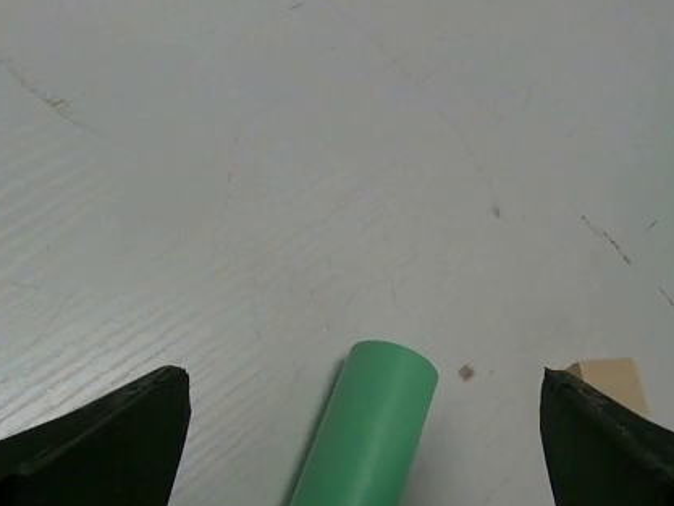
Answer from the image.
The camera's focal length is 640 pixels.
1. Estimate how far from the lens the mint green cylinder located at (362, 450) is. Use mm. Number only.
176
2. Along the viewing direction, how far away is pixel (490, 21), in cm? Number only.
30.7
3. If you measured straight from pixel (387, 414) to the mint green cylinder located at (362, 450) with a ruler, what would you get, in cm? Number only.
1.3
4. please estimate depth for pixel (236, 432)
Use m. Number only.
0.185
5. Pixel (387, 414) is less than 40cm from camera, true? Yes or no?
yes
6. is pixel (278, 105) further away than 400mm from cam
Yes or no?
no
